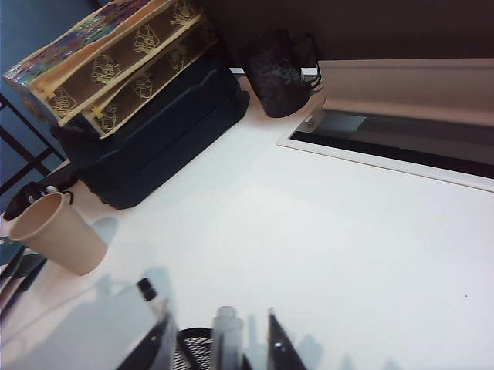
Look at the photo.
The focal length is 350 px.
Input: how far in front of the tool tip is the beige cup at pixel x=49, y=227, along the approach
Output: 24.6 cm
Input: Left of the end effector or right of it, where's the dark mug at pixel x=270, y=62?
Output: Right
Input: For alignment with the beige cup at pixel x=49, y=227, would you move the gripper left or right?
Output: Left
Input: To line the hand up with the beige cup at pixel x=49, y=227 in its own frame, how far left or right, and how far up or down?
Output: Left 22.4 cm, down 16.8 cm
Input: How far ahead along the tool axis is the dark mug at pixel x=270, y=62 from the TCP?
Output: 42.4 cm
